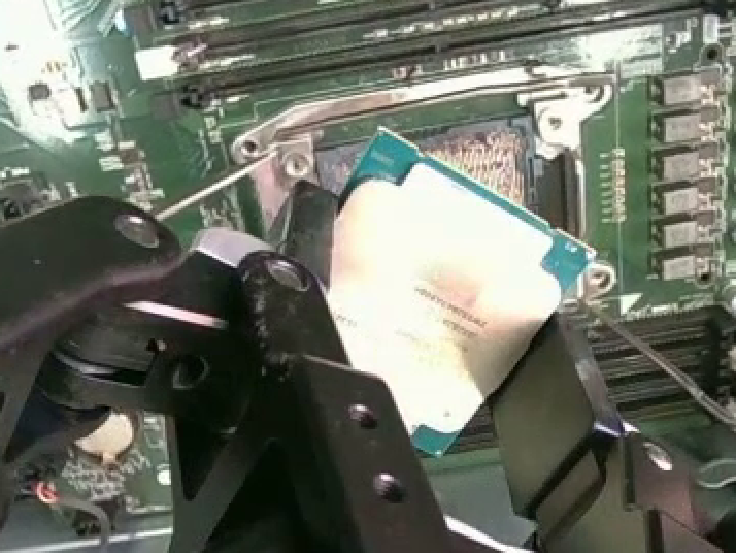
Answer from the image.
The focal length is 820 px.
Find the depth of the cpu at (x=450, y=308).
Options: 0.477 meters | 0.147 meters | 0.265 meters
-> 0.147 meters
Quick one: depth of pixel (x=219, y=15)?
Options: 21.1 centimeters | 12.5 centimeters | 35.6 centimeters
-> 21.1 centimeters
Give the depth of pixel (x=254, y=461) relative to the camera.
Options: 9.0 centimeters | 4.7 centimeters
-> 9.0 centimeters
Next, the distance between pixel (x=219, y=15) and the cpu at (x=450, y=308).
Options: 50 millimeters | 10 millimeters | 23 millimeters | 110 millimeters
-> 110 millimeters
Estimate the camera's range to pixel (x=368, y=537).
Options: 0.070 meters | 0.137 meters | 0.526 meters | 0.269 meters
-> 0.070 meters
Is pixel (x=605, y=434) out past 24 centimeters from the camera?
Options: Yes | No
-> No
